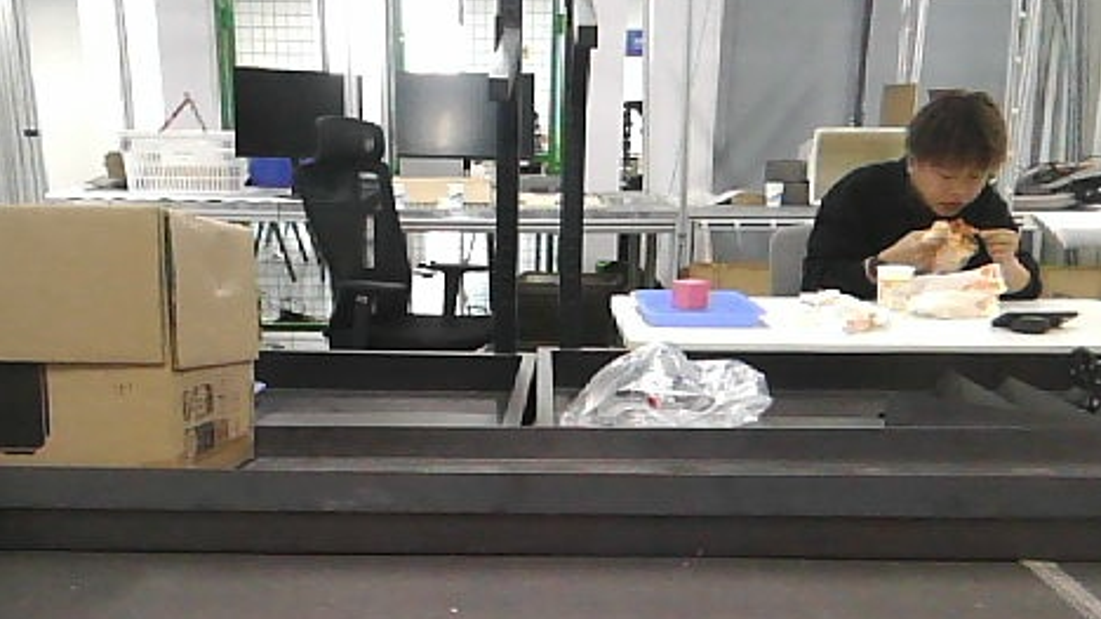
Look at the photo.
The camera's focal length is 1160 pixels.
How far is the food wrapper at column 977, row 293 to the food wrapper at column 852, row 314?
Approx. 28.5 cm.

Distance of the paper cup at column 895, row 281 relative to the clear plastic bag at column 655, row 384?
Approx. 74.8 cm.

